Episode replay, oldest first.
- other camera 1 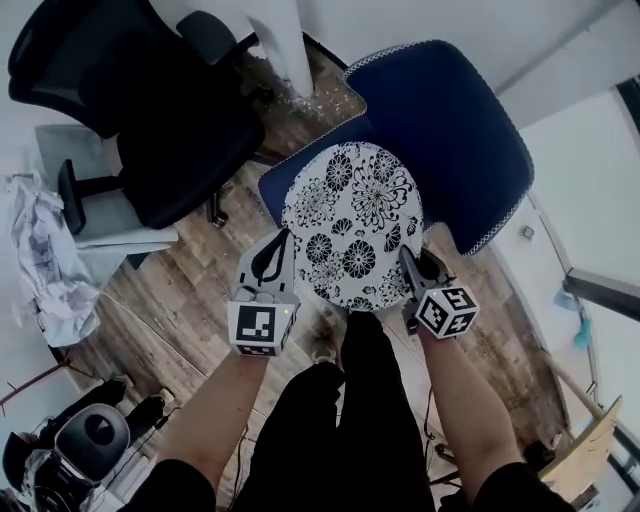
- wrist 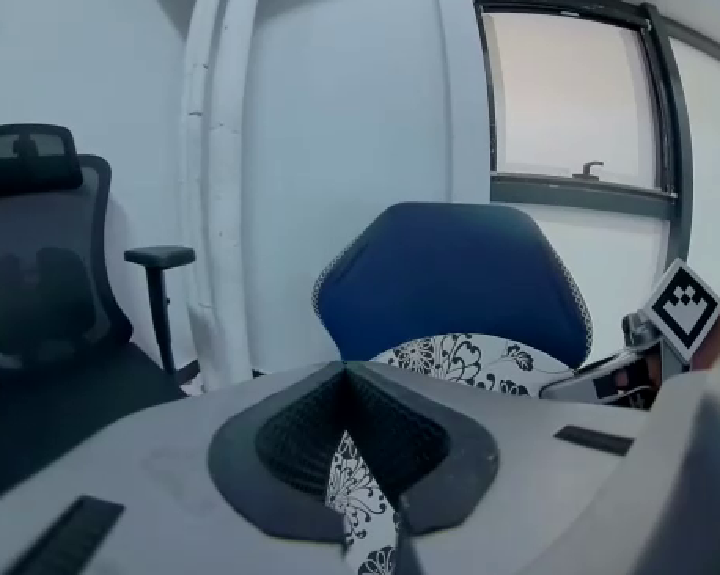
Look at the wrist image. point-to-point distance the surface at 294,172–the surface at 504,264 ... 0.607 metres
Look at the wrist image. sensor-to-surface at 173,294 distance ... 0.800 metres
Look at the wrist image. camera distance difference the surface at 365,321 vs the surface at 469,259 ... 0.070 metres
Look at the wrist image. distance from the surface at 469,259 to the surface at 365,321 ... 0.211 metres
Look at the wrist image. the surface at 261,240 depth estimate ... 0.758 metres
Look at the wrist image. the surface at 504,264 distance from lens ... 0.350 metres
